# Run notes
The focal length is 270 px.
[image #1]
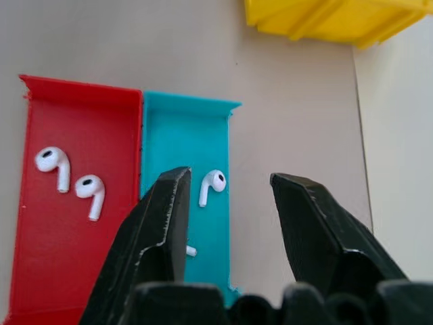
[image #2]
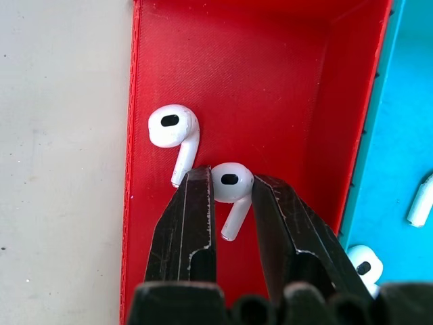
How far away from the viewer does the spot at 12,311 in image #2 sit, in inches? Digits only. 4.5
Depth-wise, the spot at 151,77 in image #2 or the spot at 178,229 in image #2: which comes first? spot at 178,229 in image #2
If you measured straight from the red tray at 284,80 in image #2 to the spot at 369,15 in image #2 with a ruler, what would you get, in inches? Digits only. 1.4
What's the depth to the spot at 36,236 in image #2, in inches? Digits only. 4.3
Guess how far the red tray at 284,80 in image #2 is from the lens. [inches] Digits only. 4.4
